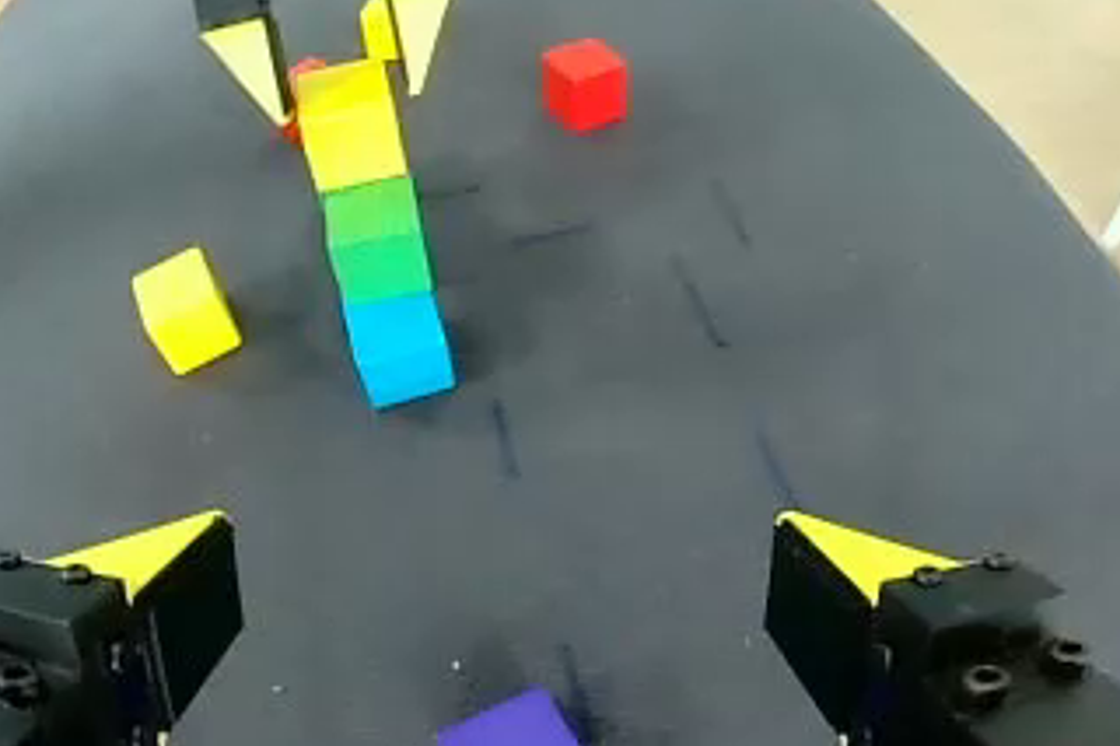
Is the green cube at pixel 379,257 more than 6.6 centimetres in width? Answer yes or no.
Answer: no
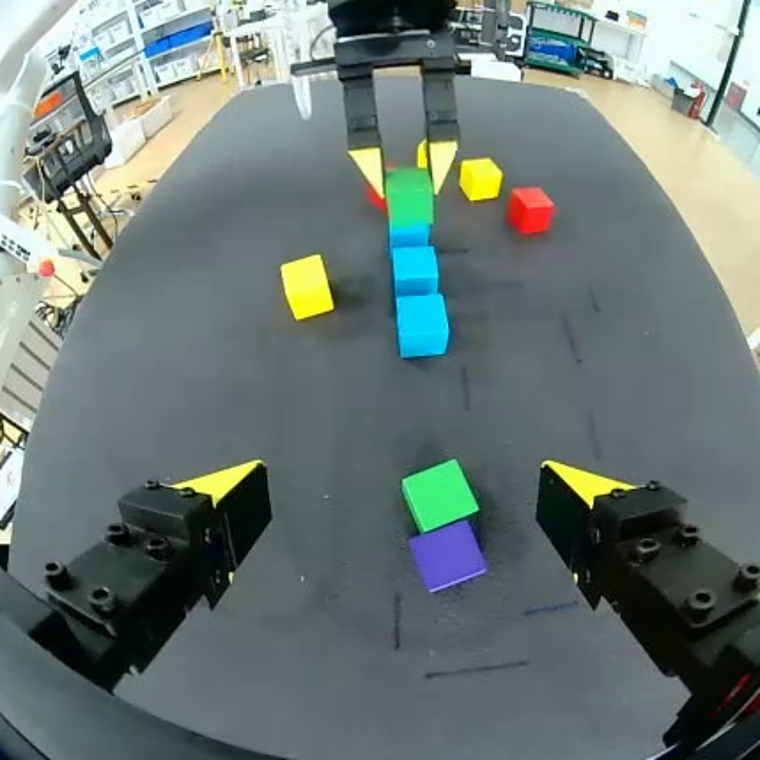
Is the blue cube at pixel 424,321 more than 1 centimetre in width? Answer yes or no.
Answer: yes
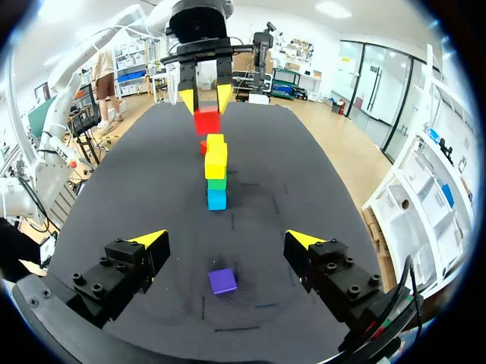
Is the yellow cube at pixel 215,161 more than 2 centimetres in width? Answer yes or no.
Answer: yes
